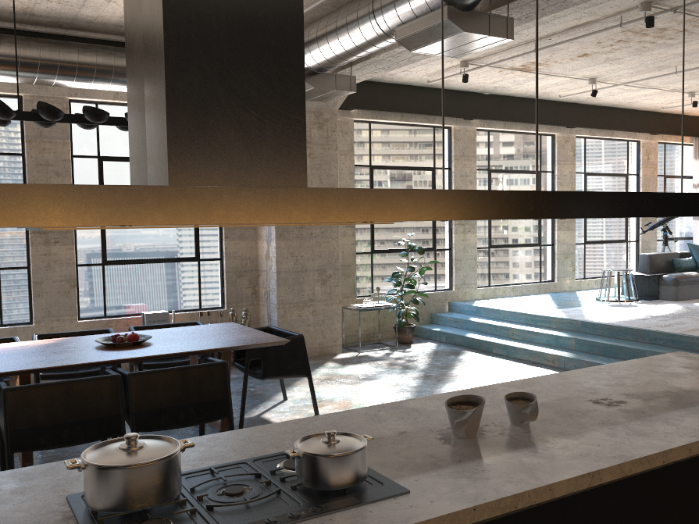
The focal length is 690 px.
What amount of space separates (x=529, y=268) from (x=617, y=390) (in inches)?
349

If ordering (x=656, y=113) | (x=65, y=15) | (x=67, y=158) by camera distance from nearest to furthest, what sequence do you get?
(x=65, y=15)
(x=67, y=158)
(x=656, y=113)

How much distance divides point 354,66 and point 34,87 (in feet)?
11.5

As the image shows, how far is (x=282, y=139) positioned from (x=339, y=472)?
913 millimetres

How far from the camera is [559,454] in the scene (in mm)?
2196

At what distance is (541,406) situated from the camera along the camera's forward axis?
2762 mm

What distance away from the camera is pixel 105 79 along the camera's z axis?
7.39 m

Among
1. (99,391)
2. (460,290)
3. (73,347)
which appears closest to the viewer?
(99,391)

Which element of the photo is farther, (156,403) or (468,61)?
(468,61)

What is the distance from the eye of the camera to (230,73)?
176cm

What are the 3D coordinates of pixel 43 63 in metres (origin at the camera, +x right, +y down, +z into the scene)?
(-3.08, -2.00, 7.04)

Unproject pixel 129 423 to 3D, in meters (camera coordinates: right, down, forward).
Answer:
(-1.45, 1.07, 4.58)

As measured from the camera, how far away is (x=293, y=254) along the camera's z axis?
870 cm

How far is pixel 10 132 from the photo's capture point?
7.64m

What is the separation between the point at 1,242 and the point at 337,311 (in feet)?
13.1

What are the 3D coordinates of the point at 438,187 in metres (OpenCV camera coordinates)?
(1.37, -1.15, 10.62)

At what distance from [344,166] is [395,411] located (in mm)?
7209

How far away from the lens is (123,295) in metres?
8.31

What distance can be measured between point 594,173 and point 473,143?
9.48 feet

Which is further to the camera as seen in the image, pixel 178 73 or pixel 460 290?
pixel 460 290

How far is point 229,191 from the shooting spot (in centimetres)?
169

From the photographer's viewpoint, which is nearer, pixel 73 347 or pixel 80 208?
pixel 80 208

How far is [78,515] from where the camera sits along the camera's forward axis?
5.86 feet
